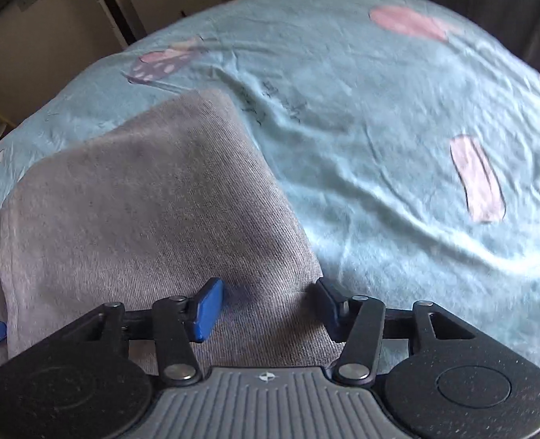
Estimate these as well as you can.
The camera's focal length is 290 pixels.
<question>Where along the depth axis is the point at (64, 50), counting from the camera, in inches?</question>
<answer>approx. 48.7 in</answer>
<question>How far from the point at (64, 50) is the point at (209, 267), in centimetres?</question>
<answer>approx. 193.0 cm</answer>
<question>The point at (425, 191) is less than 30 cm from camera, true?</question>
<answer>yes</answer>
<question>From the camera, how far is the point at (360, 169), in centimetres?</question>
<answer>approx. 20.7 cm</answer>
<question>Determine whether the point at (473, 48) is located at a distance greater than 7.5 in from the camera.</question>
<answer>yes</answer>
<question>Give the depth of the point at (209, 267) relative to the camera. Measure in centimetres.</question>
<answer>approx. 14.8 cm</answer>
